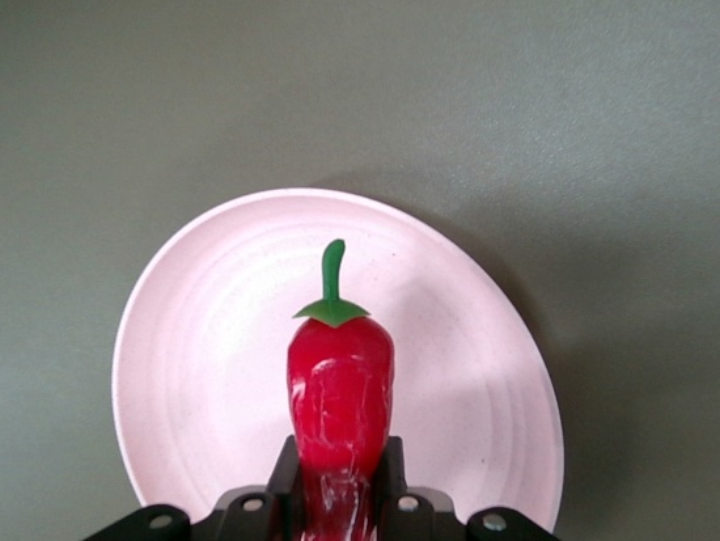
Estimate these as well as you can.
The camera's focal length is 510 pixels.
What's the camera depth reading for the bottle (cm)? I don't see any bottle in this image.
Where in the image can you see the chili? (339, 393)
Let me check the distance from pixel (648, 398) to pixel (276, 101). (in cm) 19.1 cm.
